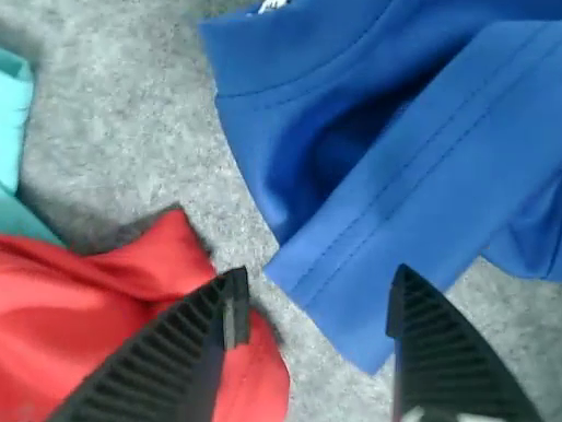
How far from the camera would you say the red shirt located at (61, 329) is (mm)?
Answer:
162 mm
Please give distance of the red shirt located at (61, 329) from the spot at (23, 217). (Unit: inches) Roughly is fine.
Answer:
2 in
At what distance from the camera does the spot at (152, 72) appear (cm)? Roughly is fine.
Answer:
17 cm
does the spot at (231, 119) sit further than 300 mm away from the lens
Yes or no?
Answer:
no
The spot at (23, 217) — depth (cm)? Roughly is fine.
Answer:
18 cm
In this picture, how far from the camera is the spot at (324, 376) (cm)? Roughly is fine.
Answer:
22 cm
